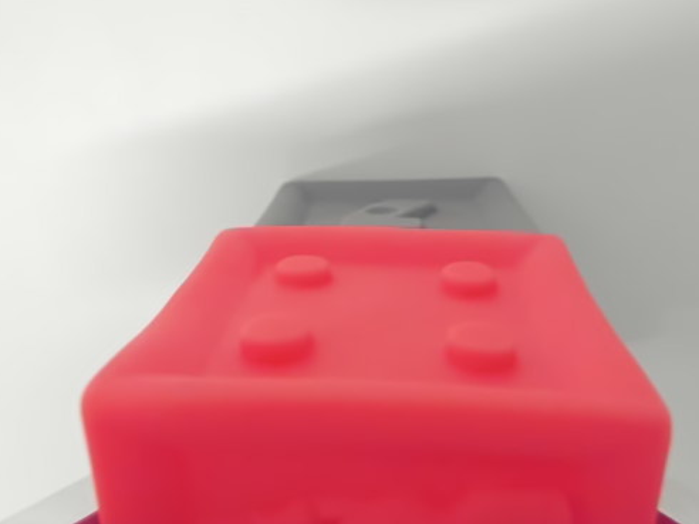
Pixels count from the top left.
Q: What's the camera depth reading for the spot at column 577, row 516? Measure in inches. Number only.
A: 2.8
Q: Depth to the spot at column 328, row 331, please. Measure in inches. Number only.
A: 3.1
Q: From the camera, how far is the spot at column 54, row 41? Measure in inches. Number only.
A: 6.6
